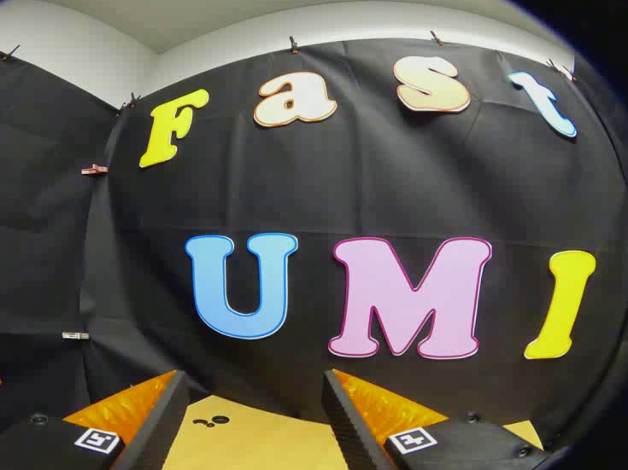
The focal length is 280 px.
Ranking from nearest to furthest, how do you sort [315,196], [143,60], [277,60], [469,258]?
1. [469,258]
2. [315,196]
3. [277,60]
4. [143,60]

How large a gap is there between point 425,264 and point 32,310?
1100 millimetres

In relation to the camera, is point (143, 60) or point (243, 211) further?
point (143, 60)

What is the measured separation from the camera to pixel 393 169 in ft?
1.977

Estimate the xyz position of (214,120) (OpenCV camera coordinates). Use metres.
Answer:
(-0.285, -0.410, 0.739)

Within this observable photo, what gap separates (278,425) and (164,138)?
1111mm

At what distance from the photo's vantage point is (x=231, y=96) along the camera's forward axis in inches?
29.20

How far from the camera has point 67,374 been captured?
51.9 cm

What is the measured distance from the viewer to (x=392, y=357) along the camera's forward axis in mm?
550

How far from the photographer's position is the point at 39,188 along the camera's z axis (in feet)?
1.706

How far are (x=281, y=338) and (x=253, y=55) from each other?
107.3 centimetres

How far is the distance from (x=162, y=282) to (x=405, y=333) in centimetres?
69.6

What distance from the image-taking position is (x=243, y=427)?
59.8 centimetres

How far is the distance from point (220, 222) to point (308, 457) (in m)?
0.753

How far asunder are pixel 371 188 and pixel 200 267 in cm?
50.0

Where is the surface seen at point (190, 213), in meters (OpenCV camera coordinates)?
(-0.342, -0.073, 0.712)

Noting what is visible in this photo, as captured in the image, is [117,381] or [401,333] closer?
[401,333]

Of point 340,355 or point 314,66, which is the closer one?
point 340,355

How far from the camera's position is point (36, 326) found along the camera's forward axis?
1.515 ft

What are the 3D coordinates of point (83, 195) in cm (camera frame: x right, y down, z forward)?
(-78.8, -18.0, 69.7)

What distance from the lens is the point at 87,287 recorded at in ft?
2.281

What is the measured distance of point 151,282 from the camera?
0.738 m

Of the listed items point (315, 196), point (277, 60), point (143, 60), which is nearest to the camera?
point (315, 196)
